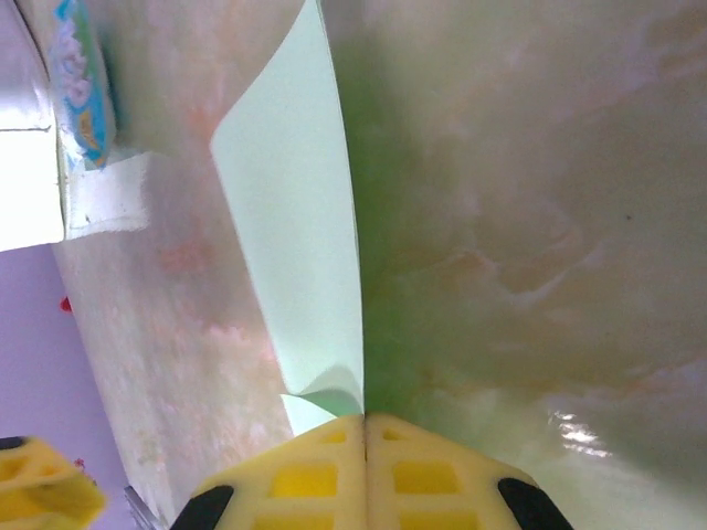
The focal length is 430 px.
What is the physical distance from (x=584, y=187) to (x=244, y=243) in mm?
129

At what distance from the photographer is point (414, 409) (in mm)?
123

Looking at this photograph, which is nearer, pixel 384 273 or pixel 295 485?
pixel 295 485

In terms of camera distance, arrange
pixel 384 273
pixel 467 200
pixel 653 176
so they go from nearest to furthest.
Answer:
pixel 653 176 < pixel 467 200 < pixel 384 273

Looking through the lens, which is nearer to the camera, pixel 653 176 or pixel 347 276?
pixel 653 176

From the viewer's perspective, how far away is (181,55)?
0.174 metres

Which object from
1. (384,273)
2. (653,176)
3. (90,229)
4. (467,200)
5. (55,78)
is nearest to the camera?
(653,176)

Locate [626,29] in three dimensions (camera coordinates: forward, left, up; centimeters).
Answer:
(6.5, -4.1, 3.6)

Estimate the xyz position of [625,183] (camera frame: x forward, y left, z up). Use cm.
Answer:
(7.0, -4.5, 1.4)

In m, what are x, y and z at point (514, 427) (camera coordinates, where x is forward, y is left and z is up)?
(0.099, -0.037, -0.038)

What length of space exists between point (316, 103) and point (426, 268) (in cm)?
5.6

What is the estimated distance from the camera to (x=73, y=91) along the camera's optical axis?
23.7 centimetres

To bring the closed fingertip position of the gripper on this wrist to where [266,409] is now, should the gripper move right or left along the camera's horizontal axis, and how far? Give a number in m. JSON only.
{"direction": "left", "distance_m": 0.043}

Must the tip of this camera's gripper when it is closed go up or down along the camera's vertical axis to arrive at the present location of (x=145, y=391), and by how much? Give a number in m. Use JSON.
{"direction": "down", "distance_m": 0.078}

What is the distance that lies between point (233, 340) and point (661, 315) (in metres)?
0.178

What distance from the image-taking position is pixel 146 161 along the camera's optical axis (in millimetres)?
236

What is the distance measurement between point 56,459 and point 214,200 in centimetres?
11.0

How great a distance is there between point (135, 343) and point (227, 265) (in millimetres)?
235

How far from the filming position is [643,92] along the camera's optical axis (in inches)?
2.59

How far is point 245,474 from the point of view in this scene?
0.067m

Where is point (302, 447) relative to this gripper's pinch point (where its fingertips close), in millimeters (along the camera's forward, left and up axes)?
(-18, 11, 5)

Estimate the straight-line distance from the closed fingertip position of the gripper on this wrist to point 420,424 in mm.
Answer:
36

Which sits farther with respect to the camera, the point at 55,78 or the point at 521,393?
the point at 55,78

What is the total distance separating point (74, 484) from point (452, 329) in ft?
0.421

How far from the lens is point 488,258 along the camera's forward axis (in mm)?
93

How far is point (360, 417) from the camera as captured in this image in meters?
0.087

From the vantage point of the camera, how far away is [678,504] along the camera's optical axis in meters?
0.077
